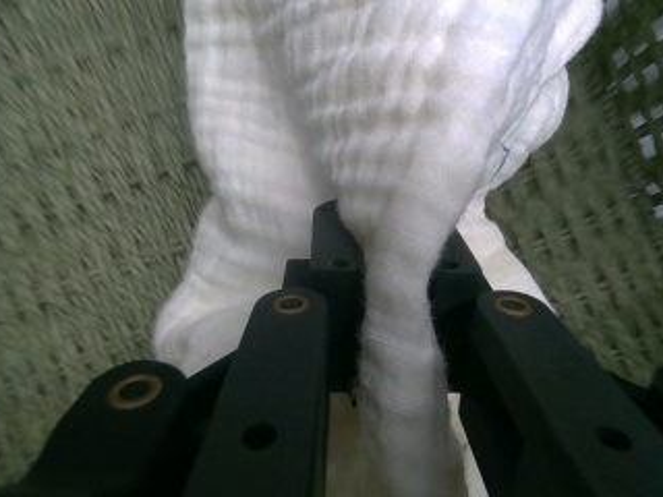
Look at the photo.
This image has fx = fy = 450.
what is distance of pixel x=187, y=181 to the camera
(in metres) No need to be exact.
0.16 metres
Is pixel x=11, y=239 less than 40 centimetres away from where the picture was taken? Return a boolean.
true
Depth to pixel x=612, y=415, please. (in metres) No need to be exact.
0.05 metres
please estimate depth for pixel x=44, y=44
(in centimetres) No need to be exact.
15 centimetres
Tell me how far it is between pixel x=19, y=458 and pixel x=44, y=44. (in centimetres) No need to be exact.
14 centimetres
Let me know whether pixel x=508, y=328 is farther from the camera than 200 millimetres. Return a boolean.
false
